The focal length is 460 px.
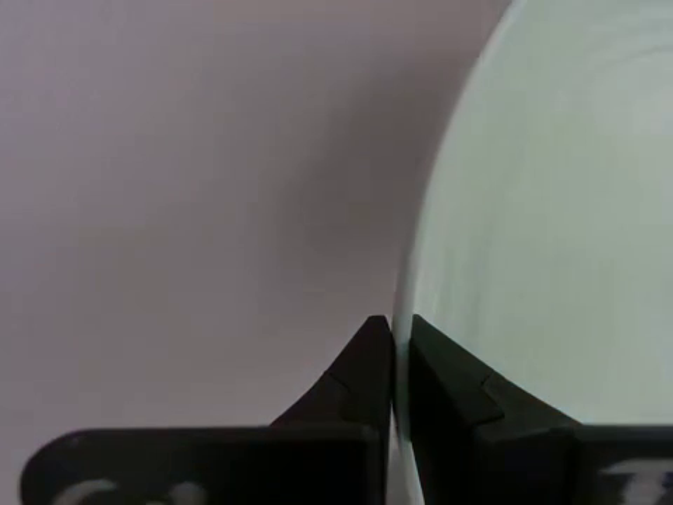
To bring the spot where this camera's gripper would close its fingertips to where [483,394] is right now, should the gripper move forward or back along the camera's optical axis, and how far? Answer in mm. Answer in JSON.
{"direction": "back", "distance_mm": 43}

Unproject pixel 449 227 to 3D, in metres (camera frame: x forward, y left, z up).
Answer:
(0.122, -0.030, 0.007)

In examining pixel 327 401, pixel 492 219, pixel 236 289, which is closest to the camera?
pixel 327 401

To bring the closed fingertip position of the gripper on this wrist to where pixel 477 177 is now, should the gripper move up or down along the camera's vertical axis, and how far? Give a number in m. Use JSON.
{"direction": "up", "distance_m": 0.041}

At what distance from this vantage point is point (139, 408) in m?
0.15

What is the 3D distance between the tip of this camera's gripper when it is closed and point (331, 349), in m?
0.09

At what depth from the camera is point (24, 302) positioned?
126mm

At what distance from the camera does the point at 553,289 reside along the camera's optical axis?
13.5 centimetres

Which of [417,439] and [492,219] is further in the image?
[492,219]

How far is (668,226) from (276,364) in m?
0.14

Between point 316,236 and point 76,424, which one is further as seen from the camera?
point 316,236

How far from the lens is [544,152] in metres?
0.13

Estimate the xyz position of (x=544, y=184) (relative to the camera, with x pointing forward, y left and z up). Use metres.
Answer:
(0.131, -0.061, 0.020)

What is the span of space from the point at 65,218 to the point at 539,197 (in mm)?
134

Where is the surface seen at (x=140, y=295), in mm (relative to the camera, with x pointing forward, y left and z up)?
(143, 61, -13)

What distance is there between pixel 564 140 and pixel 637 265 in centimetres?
4.9

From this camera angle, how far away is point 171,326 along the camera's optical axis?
151 mm

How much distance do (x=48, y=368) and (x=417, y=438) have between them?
10.9cm

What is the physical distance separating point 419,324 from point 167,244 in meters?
0.09

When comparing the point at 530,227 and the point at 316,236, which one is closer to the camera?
the point at 530,227

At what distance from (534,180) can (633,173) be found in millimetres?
35

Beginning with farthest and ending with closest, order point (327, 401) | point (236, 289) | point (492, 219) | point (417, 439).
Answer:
1. point (236, 289)
2. point (492, 219)
3. point (417, 439)
4. point (327, 401)

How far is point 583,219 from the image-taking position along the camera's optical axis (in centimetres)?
13.5

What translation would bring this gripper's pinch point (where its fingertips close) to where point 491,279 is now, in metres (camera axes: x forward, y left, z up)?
(0.019, -0.030, 0.012)

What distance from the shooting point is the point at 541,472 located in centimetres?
4.1

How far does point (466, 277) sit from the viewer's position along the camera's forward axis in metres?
0.12

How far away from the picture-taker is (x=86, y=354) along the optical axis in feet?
0.45
